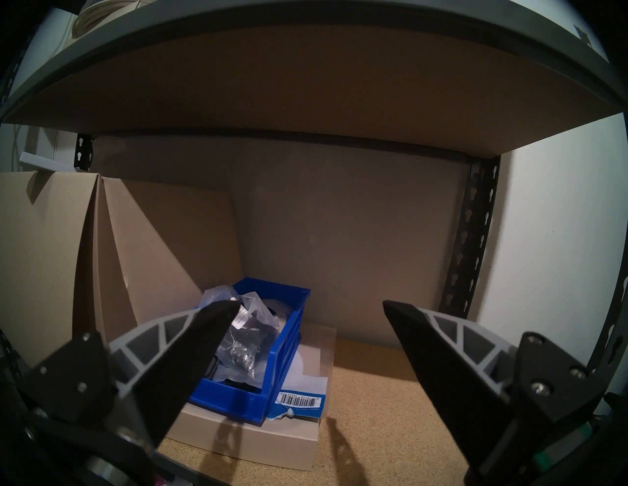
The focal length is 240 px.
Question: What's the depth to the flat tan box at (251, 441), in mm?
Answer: 192 millimeters

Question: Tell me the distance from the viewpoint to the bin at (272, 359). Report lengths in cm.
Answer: 19.2 centimeters

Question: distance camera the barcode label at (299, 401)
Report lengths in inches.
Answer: 9.0 inches

